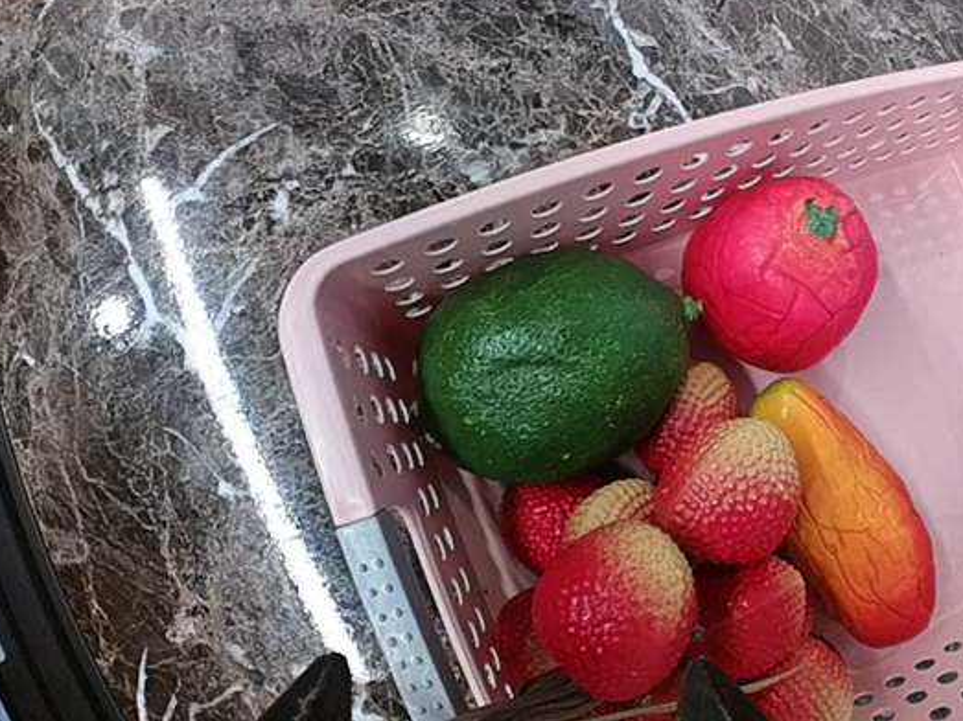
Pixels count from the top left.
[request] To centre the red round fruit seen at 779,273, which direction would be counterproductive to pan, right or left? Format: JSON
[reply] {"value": "left"}
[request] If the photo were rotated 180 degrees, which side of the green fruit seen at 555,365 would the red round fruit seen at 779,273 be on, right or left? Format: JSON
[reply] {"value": "left"}
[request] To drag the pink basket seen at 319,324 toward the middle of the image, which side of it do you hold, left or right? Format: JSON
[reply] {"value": "right"}
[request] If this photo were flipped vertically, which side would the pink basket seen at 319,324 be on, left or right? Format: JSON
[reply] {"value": "left"}
